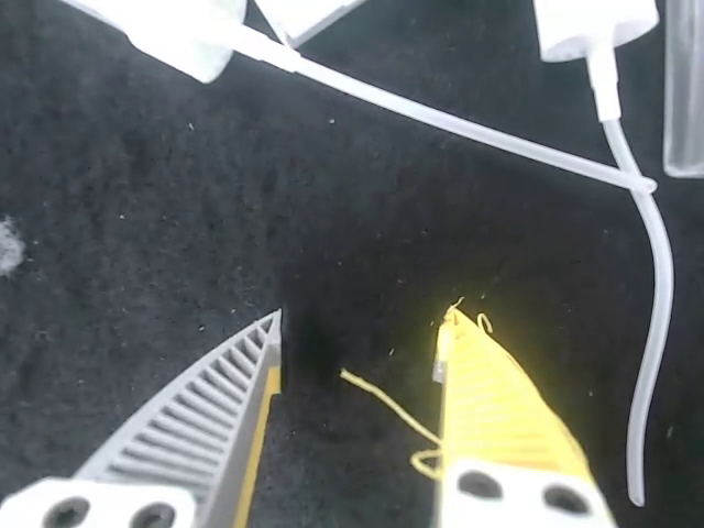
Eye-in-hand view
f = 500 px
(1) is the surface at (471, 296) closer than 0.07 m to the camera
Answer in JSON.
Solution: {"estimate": false}
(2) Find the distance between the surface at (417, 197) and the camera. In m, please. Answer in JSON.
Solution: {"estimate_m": 0.128}
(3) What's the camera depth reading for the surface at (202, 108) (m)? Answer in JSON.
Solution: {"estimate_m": 0.127}
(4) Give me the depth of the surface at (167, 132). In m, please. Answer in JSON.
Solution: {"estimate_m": 0.127}
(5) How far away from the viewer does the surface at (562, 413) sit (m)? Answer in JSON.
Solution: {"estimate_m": 0.132}
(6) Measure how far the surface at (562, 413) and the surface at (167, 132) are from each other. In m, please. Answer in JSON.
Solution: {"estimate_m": 0.126}
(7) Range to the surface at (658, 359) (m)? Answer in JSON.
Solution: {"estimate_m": 0.131}
